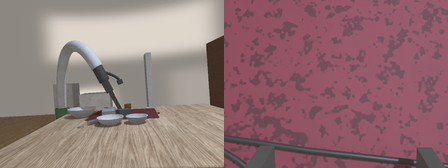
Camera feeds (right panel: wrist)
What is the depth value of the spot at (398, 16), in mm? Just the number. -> 157
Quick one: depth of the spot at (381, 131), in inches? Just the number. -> 5.6
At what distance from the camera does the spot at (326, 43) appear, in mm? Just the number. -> 155
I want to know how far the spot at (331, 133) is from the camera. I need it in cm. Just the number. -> 14.3
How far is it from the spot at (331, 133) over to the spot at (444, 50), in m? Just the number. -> 0.082
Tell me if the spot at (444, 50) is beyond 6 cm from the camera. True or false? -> true
